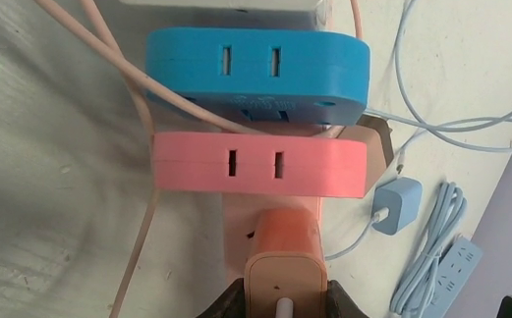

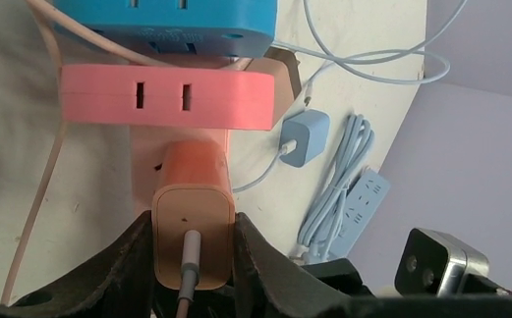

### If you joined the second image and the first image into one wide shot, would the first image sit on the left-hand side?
Yes

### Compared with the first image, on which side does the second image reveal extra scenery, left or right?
Right

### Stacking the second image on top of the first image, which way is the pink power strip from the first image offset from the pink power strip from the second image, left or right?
Right

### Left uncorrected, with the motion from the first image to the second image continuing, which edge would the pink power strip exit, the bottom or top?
Top

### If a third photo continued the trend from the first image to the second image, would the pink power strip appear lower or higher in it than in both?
Higher

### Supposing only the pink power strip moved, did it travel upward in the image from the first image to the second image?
Yes

